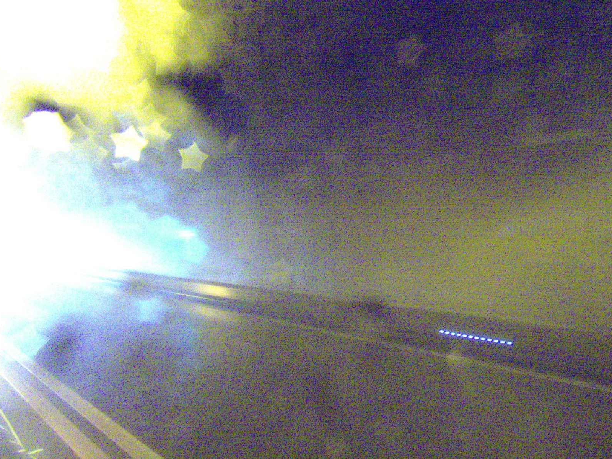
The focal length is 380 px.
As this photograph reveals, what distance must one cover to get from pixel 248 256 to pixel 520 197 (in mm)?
6245

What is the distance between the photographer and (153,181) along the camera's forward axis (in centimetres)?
1274

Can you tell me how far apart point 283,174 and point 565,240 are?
554cm

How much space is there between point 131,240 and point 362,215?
10107 mm

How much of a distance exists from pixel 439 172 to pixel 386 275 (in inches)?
78.4

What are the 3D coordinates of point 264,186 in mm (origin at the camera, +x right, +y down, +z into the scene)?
(-1012, -1035, 9318)

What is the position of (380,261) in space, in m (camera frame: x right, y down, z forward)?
(1.38, 0.58, 7.09)

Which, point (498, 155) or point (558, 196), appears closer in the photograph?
point (558, 196)

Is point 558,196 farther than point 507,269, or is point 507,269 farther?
point 507,269

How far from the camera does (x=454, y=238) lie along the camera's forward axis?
20.5ft

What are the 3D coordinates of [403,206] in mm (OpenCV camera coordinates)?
(1757, -407, 6868)

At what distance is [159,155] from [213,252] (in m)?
3.81

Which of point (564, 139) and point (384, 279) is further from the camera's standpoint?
point (384, 279)

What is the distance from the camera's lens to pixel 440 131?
633cm

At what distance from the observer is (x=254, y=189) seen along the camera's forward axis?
9.51 metres

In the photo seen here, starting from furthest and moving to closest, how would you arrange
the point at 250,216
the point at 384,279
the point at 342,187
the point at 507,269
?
the point at 250,216 → the point at 342,187 → the point at 384,279 → the point at 507,269

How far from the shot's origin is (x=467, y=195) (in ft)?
20.0

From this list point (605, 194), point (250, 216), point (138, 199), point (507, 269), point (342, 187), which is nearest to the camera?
point (605, 194)

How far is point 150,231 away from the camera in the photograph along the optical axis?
43.2 ft

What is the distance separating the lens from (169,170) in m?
12.0

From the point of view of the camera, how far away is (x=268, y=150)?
9.05m

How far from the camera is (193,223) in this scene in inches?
452

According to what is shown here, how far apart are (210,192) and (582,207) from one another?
8.56 metres
